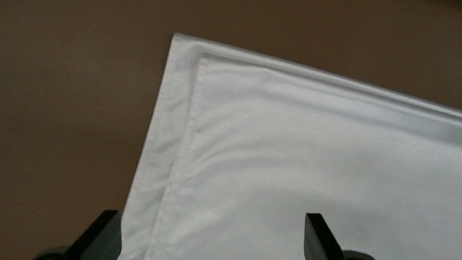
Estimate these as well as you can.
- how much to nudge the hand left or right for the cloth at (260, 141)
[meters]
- right: 0.044 meters
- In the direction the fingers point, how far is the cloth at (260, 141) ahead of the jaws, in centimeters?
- 22.8 centimeters
